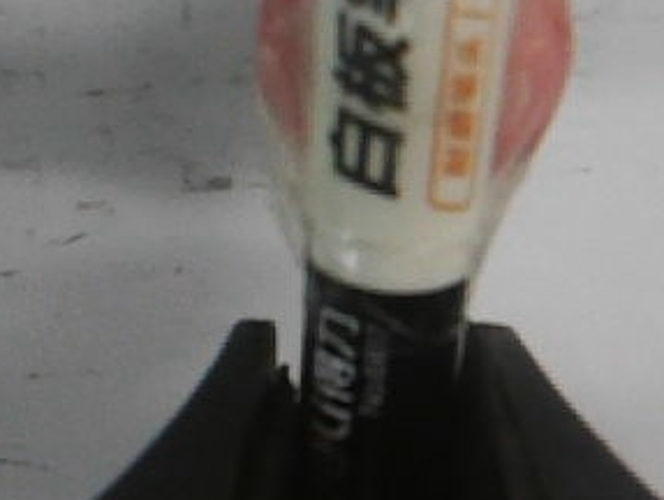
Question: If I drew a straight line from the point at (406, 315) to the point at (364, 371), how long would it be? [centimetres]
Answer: I'd say 0.6 cm.

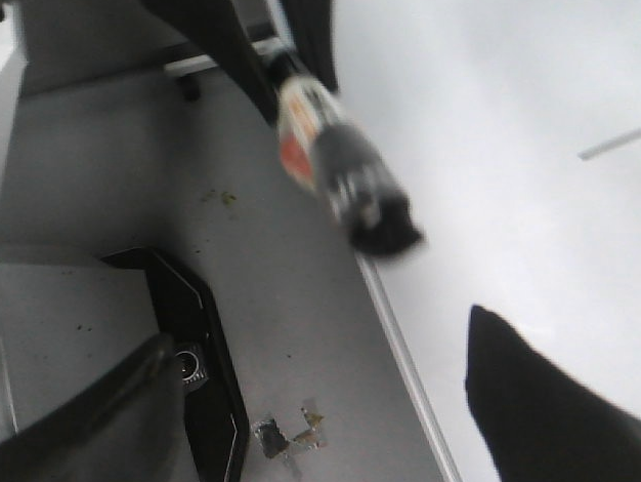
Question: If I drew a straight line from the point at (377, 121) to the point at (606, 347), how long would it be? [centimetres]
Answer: I'd say 24.0 cm.

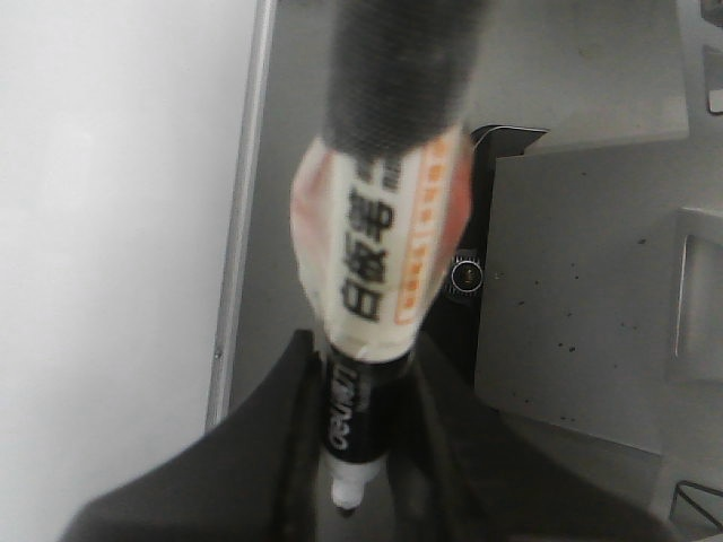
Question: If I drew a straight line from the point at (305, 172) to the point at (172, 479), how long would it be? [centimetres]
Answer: I'd say 4.6 cm.

